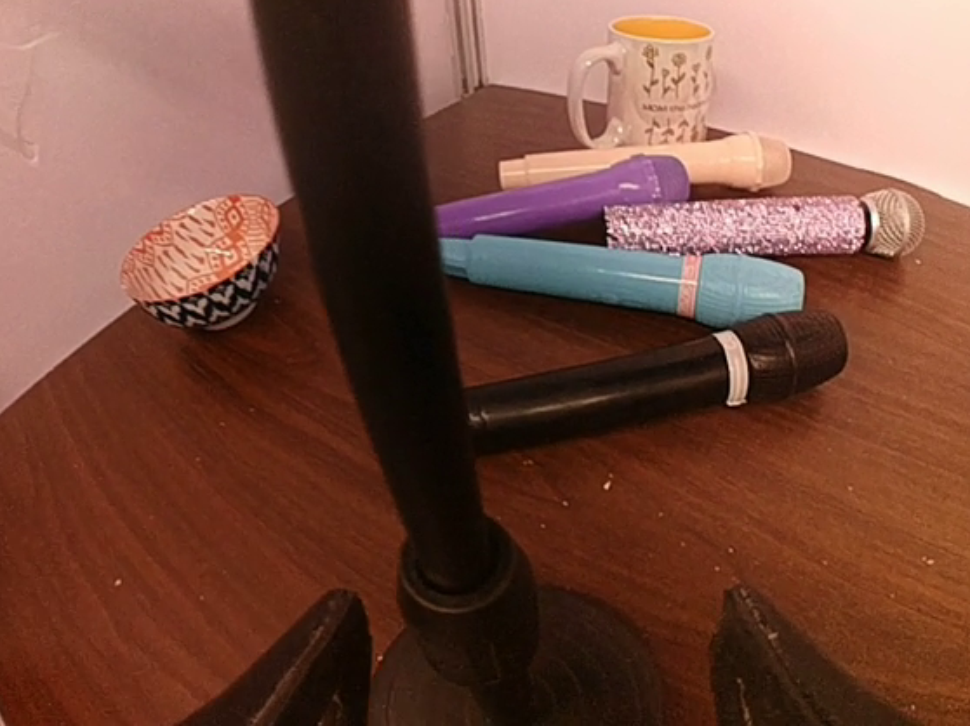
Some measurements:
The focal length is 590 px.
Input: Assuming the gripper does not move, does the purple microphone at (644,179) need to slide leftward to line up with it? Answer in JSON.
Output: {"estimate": true}
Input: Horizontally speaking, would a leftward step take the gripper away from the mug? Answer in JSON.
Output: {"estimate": true}
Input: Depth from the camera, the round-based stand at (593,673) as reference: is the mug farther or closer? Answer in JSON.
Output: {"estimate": "farther"}
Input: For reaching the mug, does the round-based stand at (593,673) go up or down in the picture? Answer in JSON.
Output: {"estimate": "up"}
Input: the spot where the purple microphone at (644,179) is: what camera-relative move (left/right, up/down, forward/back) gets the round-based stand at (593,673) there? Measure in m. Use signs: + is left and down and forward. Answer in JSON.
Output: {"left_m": -0.056, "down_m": -0.219, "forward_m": 0.213}
